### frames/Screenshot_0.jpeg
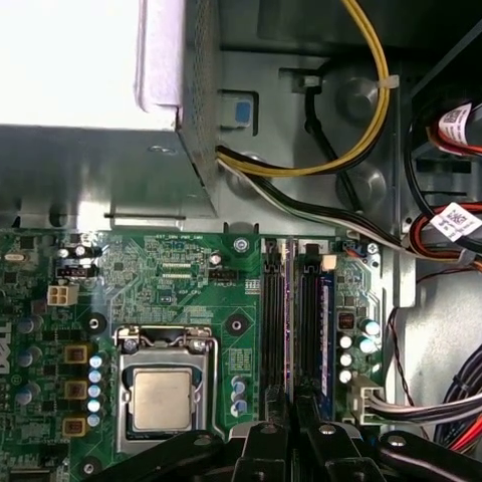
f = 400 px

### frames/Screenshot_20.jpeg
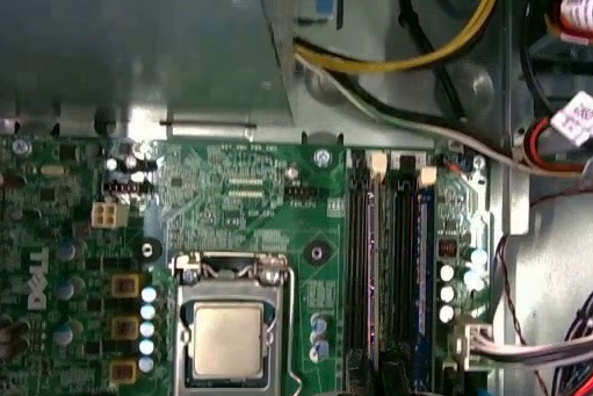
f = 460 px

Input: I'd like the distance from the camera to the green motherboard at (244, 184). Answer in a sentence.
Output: The camera depth at the green motherboard at (244, 184) is 209 millimetres.
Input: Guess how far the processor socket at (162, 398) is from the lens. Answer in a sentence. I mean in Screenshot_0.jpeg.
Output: The estimated depth of the processor socket at (162, 398) from the camera is 205 millimetres.
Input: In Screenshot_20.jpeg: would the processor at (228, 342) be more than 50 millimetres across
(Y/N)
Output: N
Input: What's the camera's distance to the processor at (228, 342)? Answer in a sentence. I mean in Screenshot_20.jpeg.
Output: The processor at (228, 342) sits 199 millimetres from the camera.
